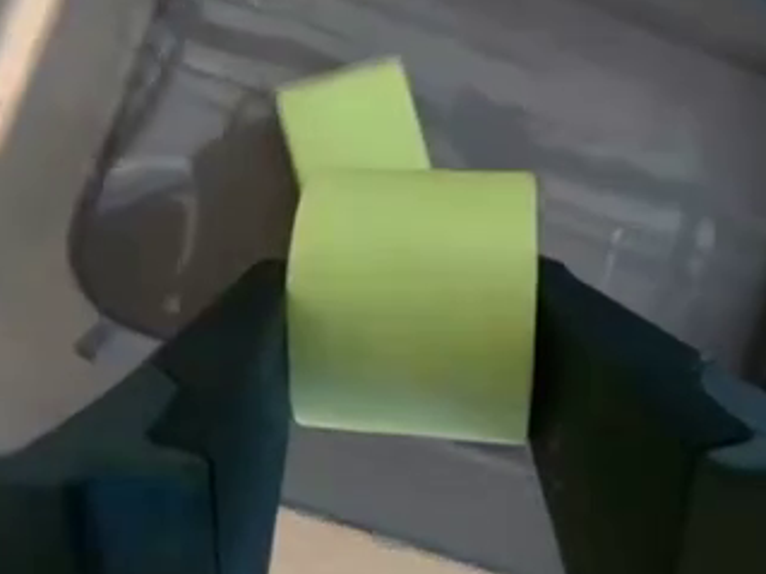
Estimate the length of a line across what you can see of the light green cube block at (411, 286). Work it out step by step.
True size ≈ 3.5 cm
Edge pixels: (406, 432), (416, 170)
Size in the image = √((416 - 406)² + (432 - 170)²) = 262 px
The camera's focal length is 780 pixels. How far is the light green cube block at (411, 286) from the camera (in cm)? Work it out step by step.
Depth = focal length · true size / size in the image = 780 · 3.5 / 262 = 10.4 cm
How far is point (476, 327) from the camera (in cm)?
9.4
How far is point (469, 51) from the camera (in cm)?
19.2
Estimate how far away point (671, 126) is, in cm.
19.2
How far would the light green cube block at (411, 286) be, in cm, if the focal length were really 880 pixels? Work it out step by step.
Depth = focal length · true size / size in the image = 880 · 3.5 / 262 = 11.8 cm
